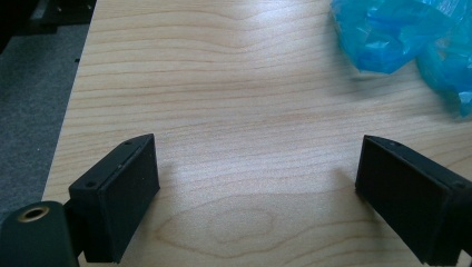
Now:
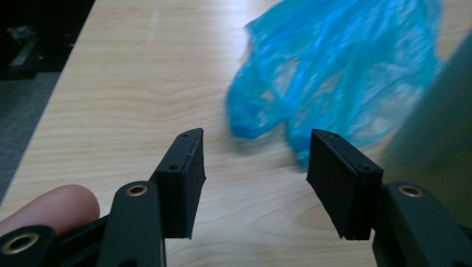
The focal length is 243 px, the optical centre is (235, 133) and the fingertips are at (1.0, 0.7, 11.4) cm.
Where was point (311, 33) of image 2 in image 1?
out of view
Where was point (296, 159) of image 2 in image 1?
[453, 103]
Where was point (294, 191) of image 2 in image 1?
[452, 149]
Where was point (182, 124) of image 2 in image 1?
[269, 56]
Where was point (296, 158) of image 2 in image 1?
[454, 101]
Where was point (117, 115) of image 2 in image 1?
[180, 45]
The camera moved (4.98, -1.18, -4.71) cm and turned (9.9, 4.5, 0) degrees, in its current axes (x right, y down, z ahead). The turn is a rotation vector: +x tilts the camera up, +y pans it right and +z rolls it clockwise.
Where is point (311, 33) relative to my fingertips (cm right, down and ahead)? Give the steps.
Same point in image 1: out of view, so can't triangulate
Depth by eye ≈ 26.8 cm
Right of the camera = (x − centre x) × depth / focal length = (311 − 235) × 26.8 / 243 = 8.4 cm
Down from the camera = (y − centre y) × depth / focal length = (33 − 133) × 26.8 / 243 = -11.0 cm
Offset = (right, down, depth) − fingertips = (8.4, -11.0, 26.8) − (1.0, 0.7, 11.4) = (7.4, -11.7, 15.4) cm
Between the fingers? no
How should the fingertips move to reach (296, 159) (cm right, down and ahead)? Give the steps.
Same point in image 1: (453, 103)
Lens distortion: small
Without the rotation = (453, 103) rotated by (-9.9, -4.5, 0) degrees = (420, 146)
Parallax in x = 420 − 296 = 124 px
Pixels from centre = 420 − 235 = 185 px
Depth = (focal length × move right − pixels from centre × move ahead) / parallax = (243 × 4.98 − 185 × (-4.71)) / 124 = (1210.14 − (-871.35)) / 124 = 2081.49 / 124 = 16.8 cm
Right of the camera = (x − centre x) × depth / focal length = (296 − 235) × 16.8 / 243 = 4.2 cm
Down from the camera = (y − centre y) × depth / focal length = (159 − 133) × 16.8 / 243 = 1.8 cm
Offset = (right, down, depth) − fingertips = (4.2, 1.8, 16.8) − (1.0, 0.7, 11.4) = (3.2, 1.1, 5.4) cm
Between the fingers? no
